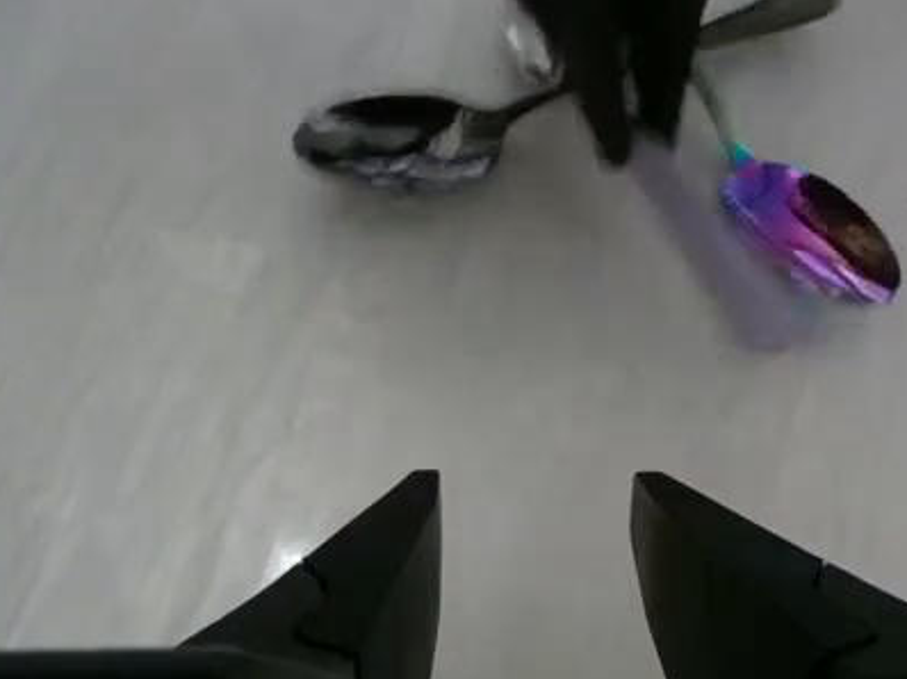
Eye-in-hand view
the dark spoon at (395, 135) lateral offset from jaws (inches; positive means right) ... -1.3
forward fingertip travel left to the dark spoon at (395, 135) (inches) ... 5.6
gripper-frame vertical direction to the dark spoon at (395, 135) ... up
